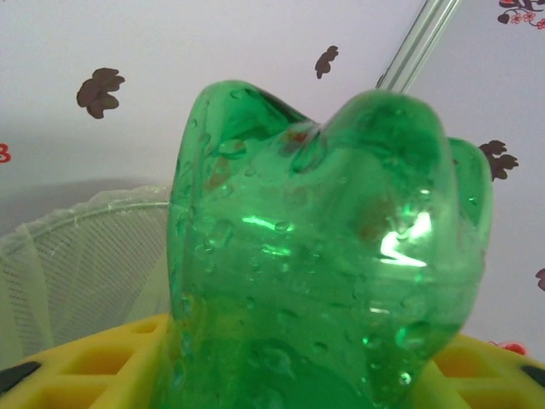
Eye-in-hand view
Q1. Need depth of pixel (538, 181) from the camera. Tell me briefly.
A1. Depth: 0.437 m.

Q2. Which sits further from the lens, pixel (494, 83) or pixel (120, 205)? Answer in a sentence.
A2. Pixel (494, 83) is the farther one.

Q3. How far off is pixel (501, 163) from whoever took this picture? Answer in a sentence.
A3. That's 0.461 m.

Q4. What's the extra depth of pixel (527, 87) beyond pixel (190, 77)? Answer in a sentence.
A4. Pixel (527, 87) sits 0.127 m further back.

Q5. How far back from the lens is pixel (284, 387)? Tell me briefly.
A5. 0.060 m, roughly.

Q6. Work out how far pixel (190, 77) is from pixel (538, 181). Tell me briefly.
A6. approx 0.454 m

